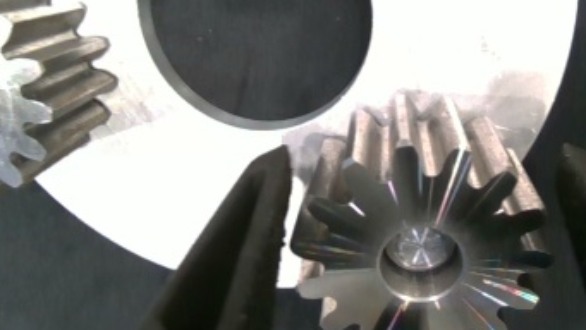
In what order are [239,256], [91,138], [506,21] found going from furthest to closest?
[91,138]
[506,21]
[239,256]

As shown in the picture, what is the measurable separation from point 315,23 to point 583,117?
69mm

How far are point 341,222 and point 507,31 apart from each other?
57mm

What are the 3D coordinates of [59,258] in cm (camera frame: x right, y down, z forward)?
(-6.5, 2.7, 16.7)

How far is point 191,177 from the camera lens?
0.465 ft

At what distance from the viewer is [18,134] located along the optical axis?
0.111 m

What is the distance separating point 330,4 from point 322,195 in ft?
0.156

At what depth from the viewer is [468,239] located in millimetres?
101

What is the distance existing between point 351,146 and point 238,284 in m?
0.038

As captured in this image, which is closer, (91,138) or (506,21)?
(506,21)

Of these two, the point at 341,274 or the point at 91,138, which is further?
the point at 91,138

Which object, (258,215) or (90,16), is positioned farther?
(90,16)

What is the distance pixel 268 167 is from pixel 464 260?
43 mm

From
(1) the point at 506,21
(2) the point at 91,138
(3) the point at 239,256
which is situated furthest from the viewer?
(2) the point at 91,138

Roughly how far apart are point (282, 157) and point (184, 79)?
0.121ft

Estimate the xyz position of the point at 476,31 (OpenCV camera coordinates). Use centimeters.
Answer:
(4.1, -2.9, 12.0)

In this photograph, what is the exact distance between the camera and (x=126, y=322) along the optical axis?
6.76 inches

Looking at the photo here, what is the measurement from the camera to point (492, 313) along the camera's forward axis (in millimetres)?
106

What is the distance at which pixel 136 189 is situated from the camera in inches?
5.71

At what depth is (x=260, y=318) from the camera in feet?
0.287

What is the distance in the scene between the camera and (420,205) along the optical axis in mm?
101

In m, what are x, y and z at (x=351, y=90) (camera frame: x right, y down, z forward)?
(0.014, -0.017, 0.128)

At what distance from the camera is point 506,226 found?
9.9cm
